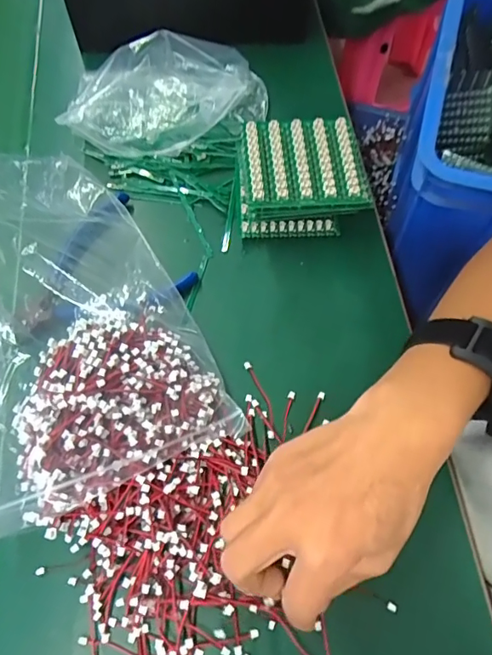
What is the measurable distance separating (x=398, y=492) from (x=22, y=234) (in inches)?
10.11

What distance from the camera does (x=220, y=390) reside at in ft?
1.089

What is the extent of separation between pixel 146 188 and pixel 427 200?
30.3cm

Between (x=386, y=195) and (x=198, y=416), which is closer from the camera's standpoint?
(x=198, y=416)

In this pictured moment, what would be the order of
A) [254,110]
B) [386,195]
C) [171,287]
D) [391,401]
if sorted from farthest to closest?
[386,195], [254,110], [171,287], [391,401]

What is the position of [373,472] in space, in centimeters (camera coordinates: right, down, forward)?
(6.4, 7.3, 24.5)

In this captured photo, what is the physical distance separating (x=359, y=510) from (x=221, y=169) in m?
0.309

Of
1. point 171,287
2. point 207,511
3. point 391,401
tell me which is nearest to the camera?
point 391,401

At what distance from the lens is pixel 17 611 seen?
0.946 ft

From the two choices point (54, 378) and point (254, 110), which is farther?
point (254, 110)

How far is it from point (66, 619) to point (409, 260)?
0.543 m

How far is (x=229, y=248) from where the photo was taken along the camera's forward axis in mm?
393

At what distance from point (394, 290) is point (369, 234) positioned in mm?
50

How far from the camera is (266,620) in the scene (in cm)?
28.4

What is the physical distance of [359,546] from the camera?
230 mm

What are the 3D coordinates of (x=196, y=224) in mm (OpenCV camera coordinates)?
(-42, -87, 405)

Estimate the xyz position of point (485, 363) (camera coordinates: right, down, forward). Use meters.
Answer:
(0.133, 0.020, 0.268)

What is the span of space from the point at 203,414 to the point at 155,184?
0.705ft

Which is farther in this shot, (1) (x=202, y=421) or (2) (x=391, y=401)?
(1) (x=202, y=421)

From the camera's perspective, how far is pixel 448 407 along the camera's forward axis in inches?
10.31

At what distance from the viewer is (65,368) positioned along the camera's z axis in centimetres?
29.6

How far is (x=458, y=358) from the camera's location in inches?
10.70

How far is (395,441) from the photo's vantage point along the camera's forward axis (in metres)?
0.254
